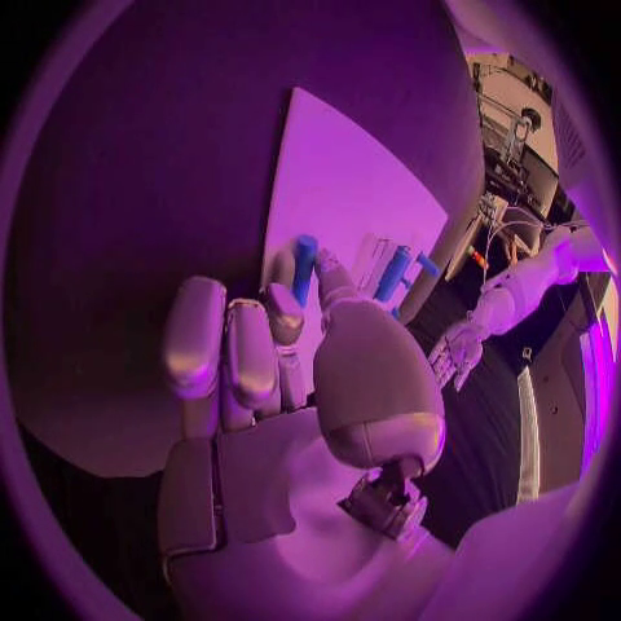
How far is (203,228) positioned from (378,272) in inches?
7.24

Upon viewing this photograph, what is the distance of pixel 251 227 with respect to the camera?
0.10 metres

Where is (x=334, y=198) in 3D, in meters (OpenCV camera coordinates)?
(0.021, -0.067, 0.121)

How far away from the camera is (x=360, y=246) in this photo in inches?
6.76

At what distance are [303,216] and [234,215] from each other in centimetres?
4.7

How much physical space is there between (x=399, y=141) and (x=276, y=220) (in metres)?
0.13

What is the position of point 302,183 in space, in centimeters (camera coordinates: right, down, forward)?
(-0.3, -6.4, 10.0)

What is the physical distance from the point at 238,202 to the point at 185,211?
0.03m

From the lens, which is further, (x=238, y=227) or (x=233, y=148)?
(x=238, y=227)

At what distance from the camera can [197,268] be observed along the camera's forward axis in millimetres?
94

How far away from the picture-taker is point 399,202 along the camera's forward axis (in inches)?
6.56

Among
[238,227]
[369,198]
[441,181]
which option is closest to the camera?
[238,227]

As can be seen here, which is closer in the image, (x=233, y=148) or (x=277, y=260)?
(x=233, y=148)

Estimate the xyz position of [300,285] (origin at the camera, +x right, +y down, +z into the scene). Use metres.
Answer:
(-0.004, -0.014, 0.131)

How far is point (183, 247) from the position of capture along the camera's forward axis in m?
0.08

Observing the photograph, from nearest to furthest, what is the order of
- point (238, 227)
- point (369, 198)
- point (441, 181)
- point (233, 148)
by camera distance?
point (233, 148) → point (238, 227) → point (369, 198) → point (441, 181)

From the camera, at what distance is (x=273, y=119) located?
0.229 ft

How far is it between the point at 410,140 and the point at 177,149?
0.635 feet

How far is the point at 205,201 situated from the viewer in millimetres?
76

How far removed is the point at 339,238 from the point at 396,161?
8.8 centimetres

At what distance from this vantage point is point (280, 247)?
0.12 metres

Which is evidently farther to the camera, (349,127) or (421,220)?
(421,220)

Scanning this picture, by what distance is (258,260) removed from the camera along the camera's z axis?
0.383ft
